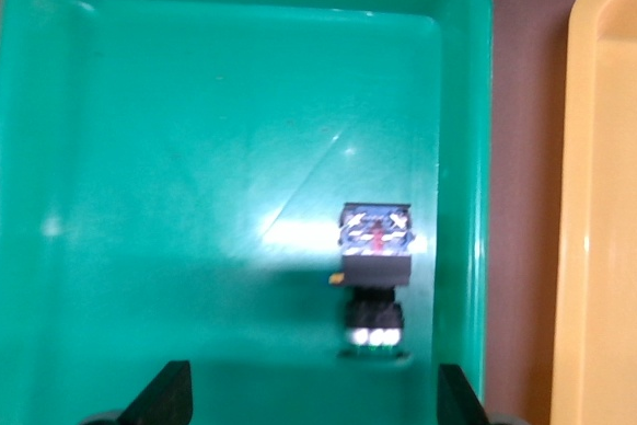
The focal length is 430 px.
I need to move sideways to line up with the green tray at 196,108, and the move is 0.072m left.
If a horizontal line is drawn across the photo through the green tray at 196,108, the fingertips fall below it.
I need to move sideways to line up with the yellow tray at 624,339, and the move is 0.162m right.
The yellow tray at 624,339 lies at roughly 0.228m from the camera.
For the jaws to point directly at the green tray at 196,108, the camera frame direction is up.
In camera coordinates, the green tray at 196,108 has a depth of 0.234m.
